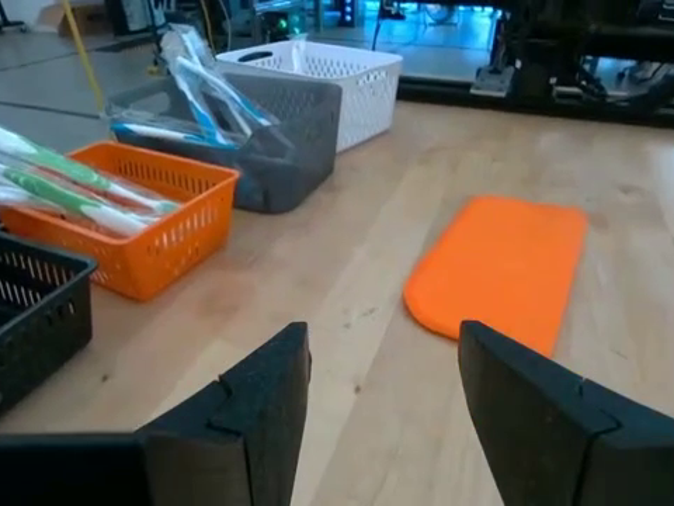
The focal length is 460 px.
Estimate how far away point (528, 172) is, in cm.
47.0
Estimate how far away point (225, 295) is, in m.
0.305
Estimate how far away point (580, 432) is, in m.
0.060
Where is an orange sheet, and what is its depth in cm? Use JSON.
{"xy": [501, 264], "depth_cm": 32.8}
